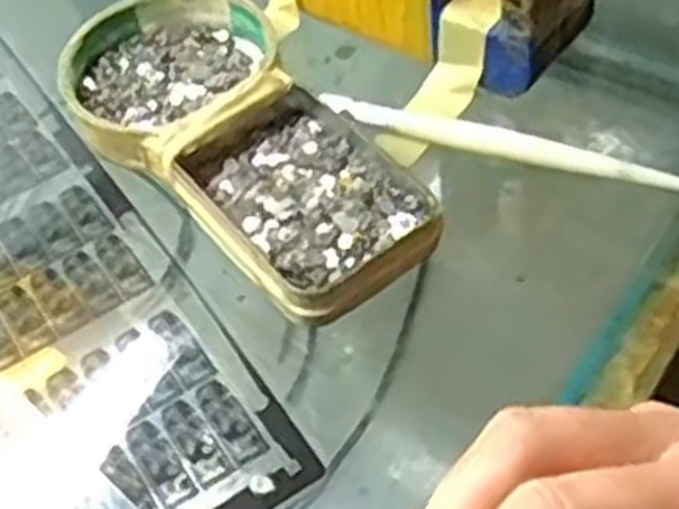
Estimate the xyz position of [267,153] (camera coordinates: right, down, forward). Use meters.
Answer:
(-0.027, -0.037, 0.379)

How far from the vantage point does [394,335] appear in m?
0.508

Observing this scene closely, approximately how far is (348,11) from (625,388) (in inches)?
7.48

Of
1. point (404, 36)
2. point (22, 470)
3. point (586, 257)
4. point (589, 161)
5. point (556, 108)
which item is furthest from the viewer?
point (556, 108)

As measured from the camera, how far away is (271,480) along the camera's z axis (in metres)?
0.299

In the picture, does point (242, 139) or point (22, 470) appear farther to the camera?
point (242, 139)

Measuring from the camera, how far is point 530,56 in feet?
1.207

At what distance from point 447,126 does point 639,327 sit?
0.101 metres

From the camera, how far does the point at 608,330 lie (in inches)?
12.97

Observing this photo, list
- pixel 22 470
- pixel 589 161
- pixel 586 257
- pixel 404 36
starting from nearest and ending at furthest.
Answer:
1. pixel 22 470
2. pixel 589 161
3. pixel 404 36
4. pixel 586 257

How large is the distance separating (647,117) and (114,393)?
40.9cm

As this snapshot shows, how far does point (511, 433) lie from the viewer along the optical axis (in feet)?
0.671

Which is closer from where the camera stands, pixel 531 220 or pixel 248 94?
pixel 248 94

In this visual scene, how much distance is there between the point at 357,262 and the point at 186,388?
69 millimetres

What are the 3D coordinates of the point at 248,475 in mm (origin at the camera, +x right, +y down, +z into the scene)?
(-26, 64, 300)

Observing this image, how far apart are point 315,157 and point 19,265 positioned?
0.360 feet

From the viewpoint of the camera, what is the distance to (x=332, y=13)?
0.419 metres

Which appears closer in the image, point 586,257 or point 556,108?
point 586,257

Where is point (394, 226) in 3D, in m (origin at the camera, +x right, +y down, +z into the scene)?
(0.019, -0.009, 0.347)

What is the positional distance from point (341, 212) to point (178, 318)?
0.066 m

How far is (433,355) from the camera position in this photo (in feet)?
1.656

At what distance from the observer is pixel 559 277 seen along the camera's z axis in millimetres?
491

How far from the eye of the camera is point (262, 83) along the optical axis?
38.0 cm
